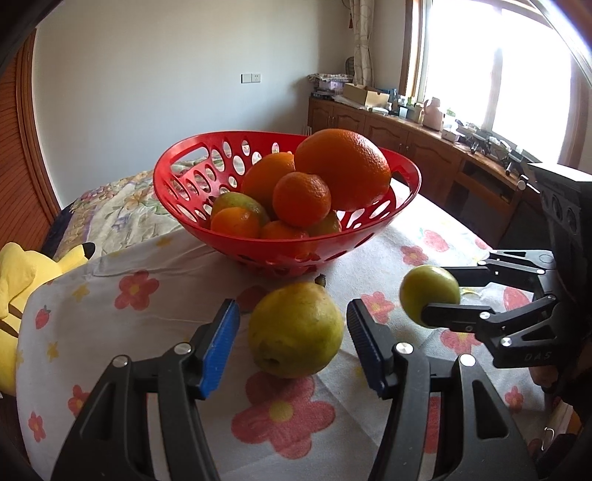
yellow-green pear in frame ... Yes.
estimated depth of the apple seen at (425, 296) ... 14.2 cm.
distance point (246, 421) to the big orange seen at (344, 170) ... 20.3 cm.
